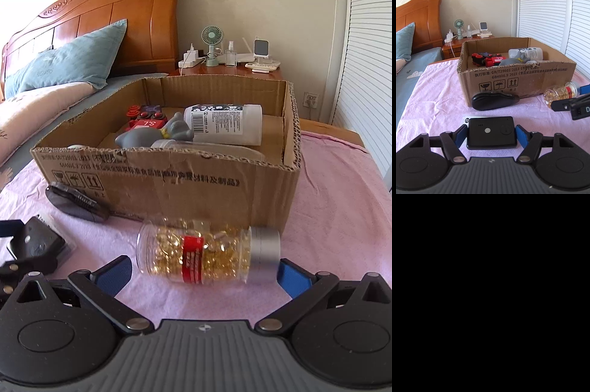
Given the spot at (300, 231) and the spot at (272, 196), the farther one from the lens is the spot at (300, 231).
Seen from the camera, the cardboard box at pixel (212, 186) lies at a depth of 0.147 metres.
A straight line from the cardboard box at pixel (212, 186) to the spot at (87, 376) would be 0.128 metres long.
From the lens, the spot at (329, 216) is about 0.192 metres away.
The spot at (210, 24) sits 0.926 metres from the camera.
Comparing the spot at (87, 376) and the spot at (155, 159), the more distant object is the spot at (155, 159).
